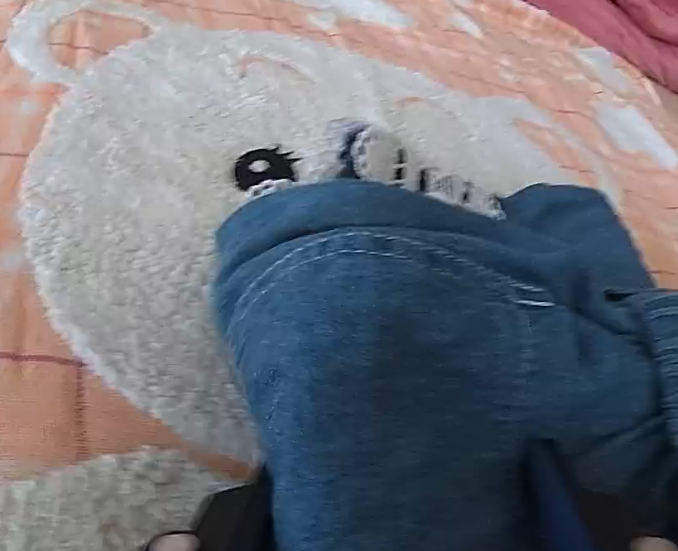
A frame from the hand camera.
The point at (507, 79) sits 13.6 in from the camera.
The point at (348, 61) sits 10.9 in from the camera.
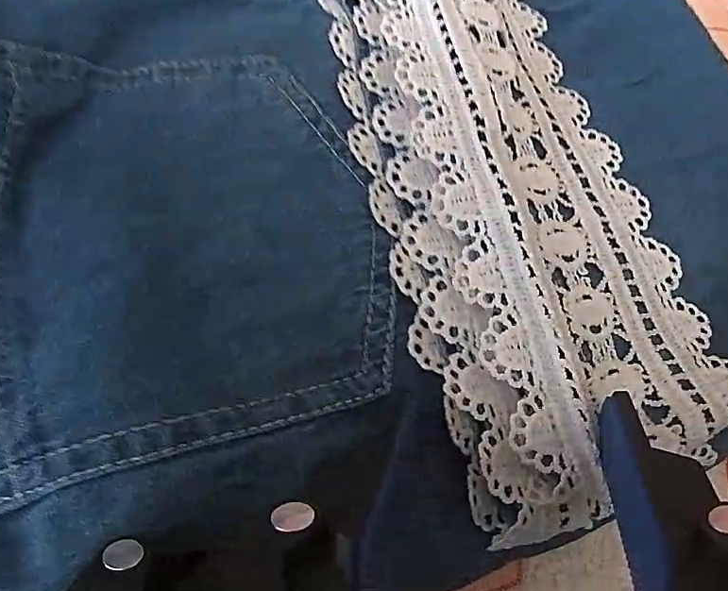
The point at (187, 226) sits 5.0 in from the camera.
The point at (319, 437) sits 4.6 in from the camera.
